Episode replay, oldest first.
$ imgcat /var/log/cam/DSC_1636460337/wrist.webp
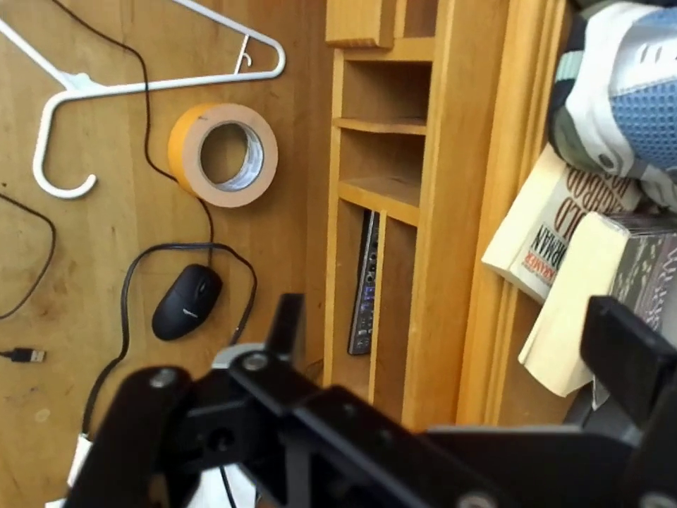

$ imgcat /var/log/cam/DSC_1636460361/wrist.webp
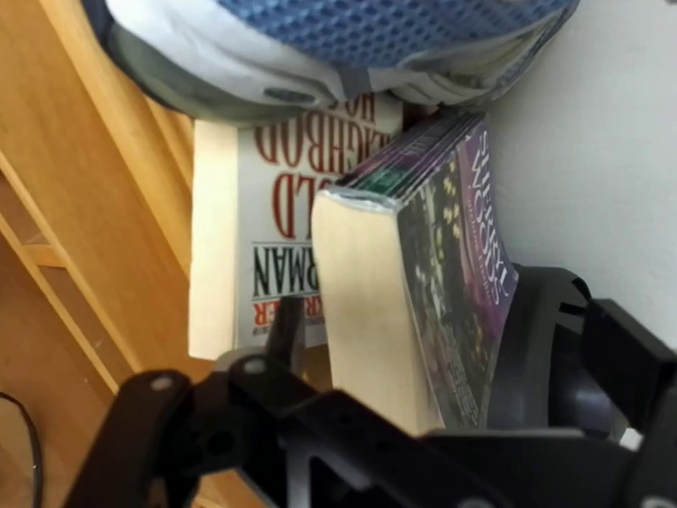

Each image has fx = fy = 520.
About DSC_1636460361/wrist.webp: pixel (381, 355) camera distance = 16 cm.
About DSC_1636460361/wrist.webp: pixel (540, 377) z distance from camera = 30 cm.
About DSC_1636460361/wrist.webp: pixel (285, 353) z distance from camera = 13 cm.
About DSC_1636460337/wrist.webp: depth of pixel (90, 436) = 64 cm.
